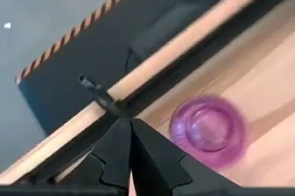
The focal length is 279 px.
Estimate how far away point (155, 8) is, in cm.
126.5
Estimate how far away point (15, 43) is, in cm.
146.0
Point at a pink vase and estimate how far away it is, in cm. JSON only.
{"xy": [207, 125], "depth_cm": 21.1}
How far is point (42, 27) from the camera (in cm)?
143.6
